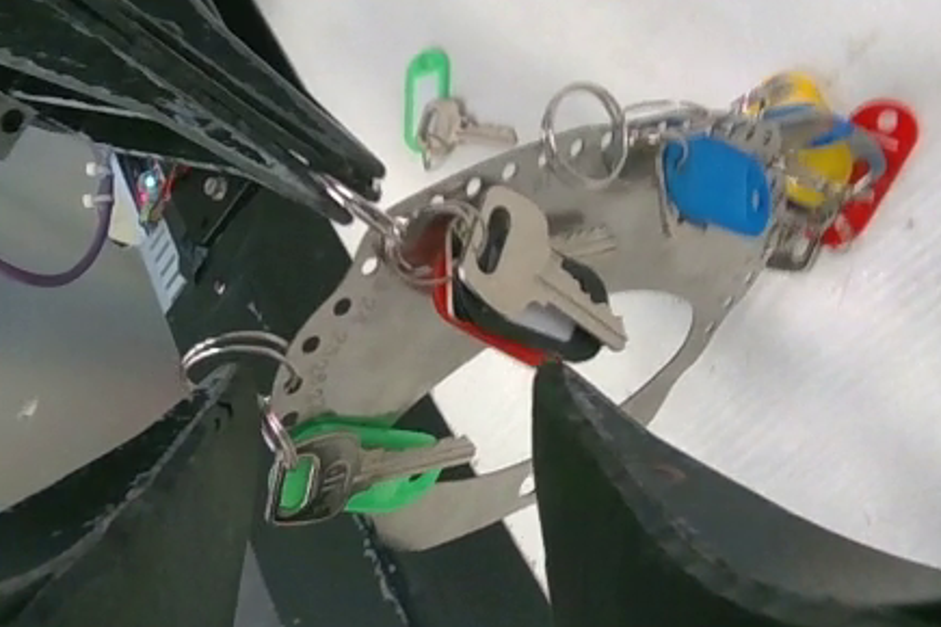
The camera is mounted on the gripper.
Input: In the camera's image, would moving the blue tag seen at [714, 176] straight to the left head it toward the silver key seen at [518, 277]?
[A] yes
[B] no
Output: [A]
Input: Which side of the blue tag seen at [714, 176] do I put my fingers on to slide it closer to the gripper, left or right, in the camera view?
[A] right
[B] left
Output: [A]
